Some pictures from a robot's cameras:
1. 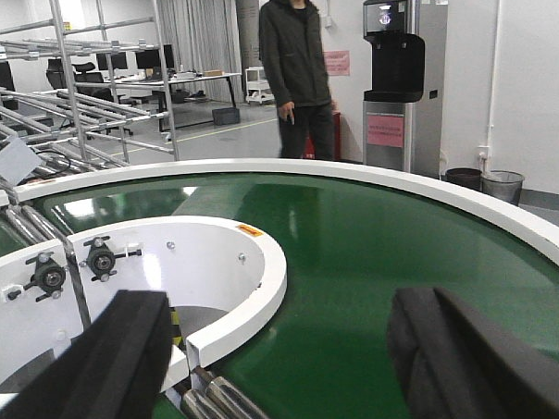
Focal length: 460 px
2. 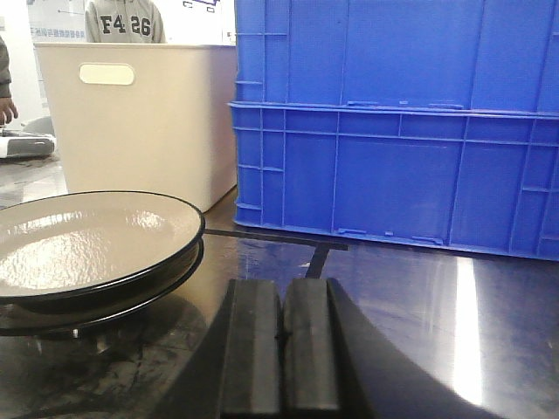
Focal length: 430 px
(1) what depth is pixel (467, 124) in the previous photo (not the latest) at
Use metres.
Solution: About 2.99 metres.
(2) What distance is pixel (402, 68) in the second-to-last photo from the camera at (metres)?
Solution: 2.88 metres from the camera.
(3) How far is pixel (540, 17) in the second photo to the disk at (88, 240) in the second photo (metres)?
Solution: Around 0.50 metres, point to point.
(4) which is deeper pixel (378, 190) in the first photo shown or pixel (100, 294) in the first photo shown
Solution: It's pixel (378, 190) in the first photo shown.
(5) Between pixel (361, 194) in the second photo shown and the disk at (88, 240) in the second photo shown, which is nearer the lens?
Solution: The disk at (88, 240) in the second photo shown is closer to the camera.
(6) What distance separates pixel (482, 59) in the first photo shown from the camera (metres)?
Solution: About 2.82 metres.
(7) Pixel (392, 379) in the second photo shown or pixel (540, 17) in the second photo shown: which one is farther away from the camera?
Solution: Looks like pixel (540, 17) in the second photo shown.
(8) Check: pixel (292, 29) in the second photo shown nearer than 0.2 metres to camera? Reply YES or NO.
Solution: NO
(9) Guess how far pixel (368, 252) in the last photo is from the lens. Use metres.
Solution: It's roughly 0.52 metres from the lens.
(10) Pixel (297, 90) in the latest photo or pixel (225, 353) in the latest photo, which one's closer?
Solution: That would be pixel (225, 353) in the latest photo.
